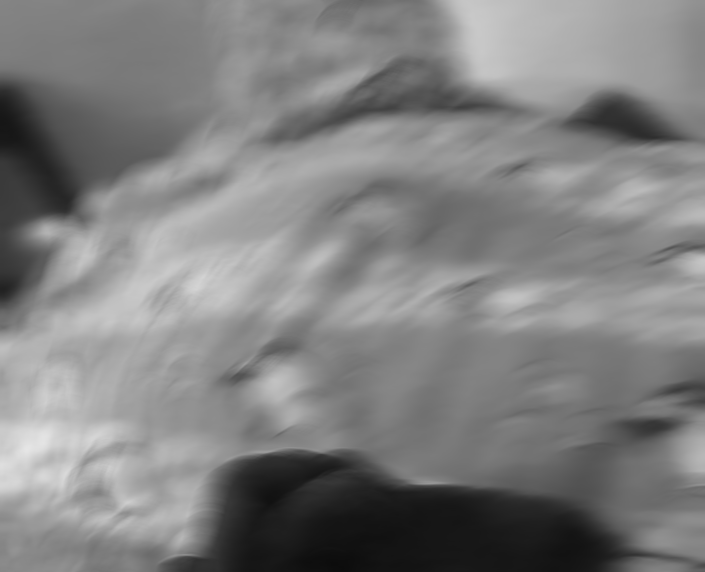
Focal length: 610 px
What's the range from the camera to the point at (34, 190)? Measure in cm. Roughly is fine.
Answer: 175
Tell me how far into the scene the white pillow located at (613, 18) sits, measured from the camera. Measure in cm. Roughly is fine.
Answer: 60
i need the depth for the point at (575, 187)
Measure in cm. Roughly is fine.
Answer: 38
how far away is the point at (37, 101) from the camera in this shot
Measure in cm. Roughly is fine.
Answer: 159
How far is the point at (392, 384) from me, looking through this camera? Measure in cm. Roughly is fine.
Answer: 26
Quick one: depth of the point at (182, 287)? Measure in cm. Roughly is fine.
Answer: 37
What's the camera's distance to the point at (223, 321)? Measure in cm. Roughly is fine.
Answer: 32
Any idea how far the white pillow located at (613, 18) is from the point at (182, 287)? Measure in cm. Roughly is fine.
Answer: 56
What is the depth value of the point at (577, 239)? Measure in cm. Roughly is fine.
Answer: 34
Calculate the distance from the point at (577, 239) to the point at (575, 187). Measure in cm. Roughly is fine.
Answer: 6
